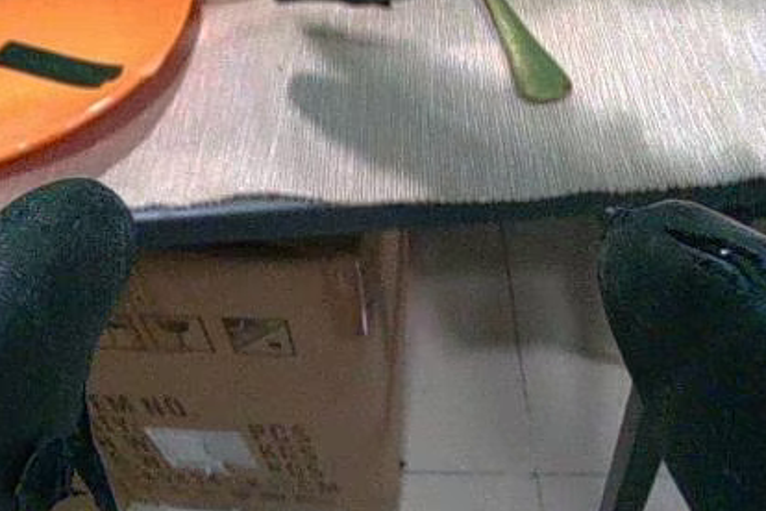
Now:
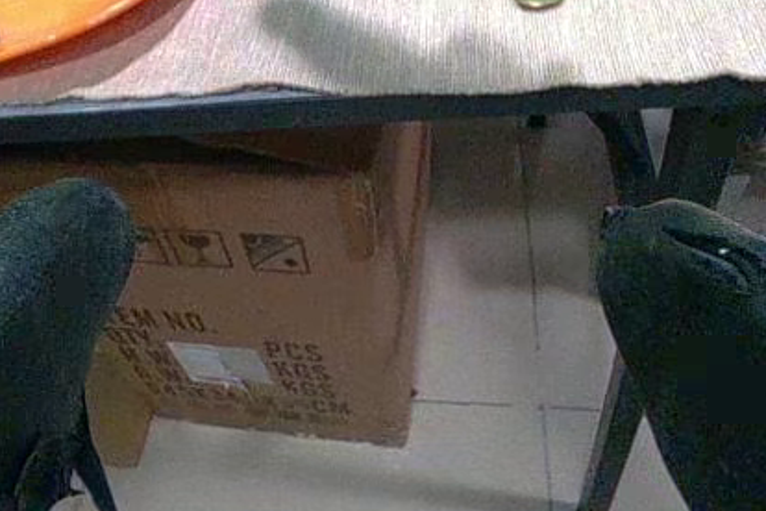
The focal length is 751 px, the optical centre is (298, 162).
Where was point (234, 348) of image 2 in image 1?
[216, 432]
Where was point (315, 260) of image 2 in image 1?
[301, 341]
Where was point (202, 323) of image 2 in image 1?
[182, 407]
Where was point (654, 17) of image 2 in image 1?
[668, 110]
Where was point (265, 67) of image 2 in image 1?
[257, 174]
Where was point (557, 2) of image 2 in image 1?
[564, 94]
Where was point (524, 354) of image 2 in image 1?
[514, 418]
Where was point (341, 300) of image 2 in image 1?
[329, 382]
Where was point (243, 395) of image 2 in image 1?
[225, 478]
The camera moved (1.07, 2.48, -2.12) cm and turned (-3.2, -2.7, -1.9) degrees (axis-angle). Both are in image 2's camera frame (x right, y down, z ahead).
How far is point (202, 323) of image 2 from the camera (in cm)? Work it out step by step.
Match in image 1: (182, 407)
Lens distortion: small
Without the rotation = (182, 407) rotated by (3.2, 2.7, 1.9) degrees = (212, 357)
Disparity in y = 357 − 323 = 34 px
Pixels from centre = 357 − 162 = 195 px
Depth = (focal length × move down − pixels from centre × move ahead) / disparity = (751 × 2.48 − 195 × (-2.12)) / 34 = (1862.48 − (-413.4)) / 34 = 2275.88 / 34 = 66.9 cm
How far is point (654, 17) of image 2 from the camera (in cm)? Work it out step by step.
Match in image 1: (668, 110)
Lens distortion: small
Without the rotation = (668, 110) rotated by (3.2, 2.7, 1.9) degrees = (717, 79)
Disparity in x = 717 − 654 = 63 px
Pixels from centre = 717 − 298 = 419 px
Depth = (focal length × move right − pixels from centre × move ahead) / disparity = (751 × 1.07 − 419 × (-2.12)) / 63 = (803.57 − (-888.28)) / 63 = 1691.85 / 63 = 26.9 cm
